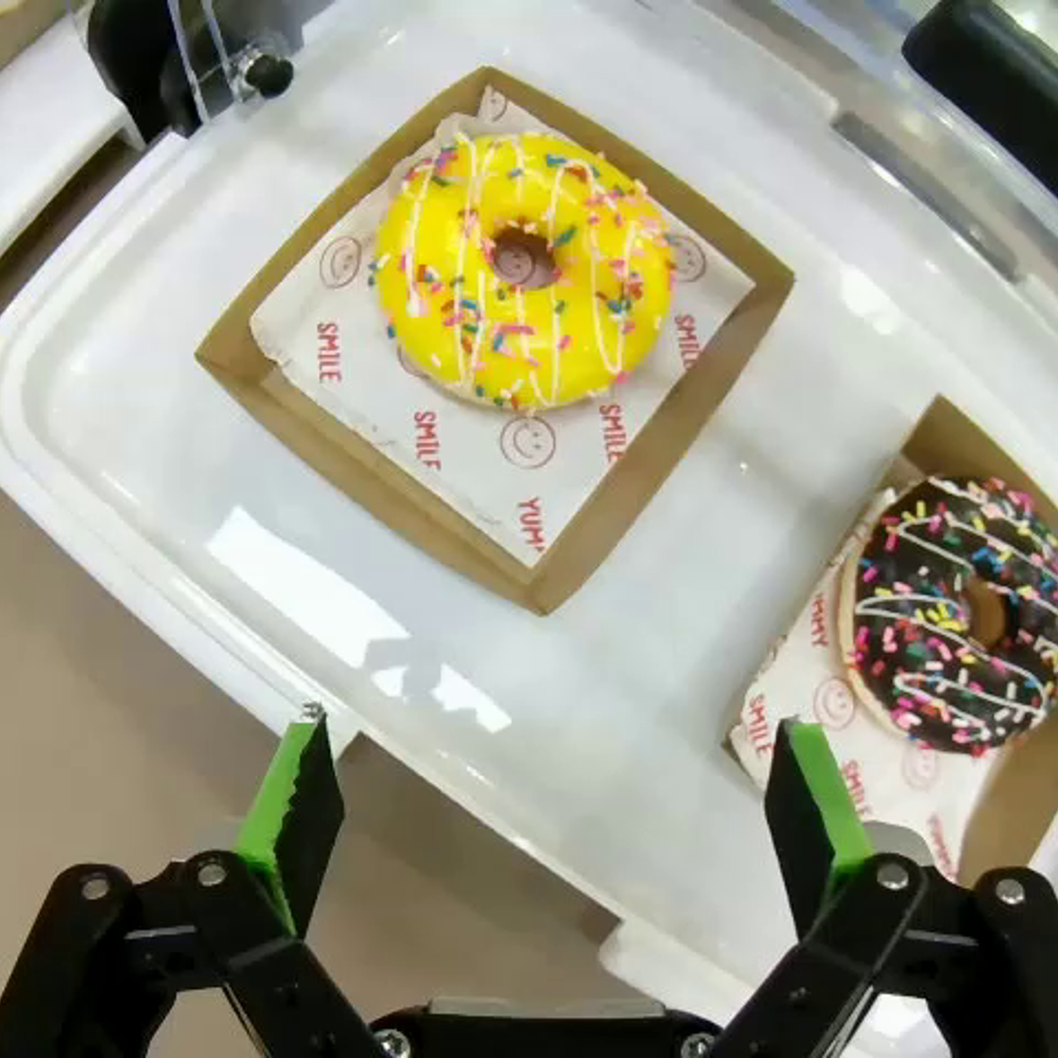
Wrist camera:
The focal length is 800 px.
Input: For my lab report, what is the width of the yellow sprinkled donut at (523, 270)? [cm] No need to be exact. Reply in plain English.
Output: Measured across, the yellow sprinkled donut at (523, 270) comes to 9cm.
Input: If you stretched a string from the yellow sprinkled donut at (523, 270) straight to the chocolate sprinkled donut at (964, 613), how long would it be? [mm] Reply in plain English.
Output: In the real scene, the yellow sprinkled donut at (523, 270) and the chocolate sprinkled donut at (964, 613) are separated by 177mm, point to point.
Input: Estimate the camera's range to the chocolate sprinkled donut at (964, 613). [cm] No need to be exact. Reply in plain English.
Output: The distance from the camera to the chocolate sprinkled donut at (964, 613) is 23cm.
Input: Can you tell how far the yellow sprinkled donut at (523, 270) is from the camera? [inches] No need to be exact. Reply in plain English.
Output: The estimated depth of the yellow sprinkled donut at (523, 270) from the camera is 9in.
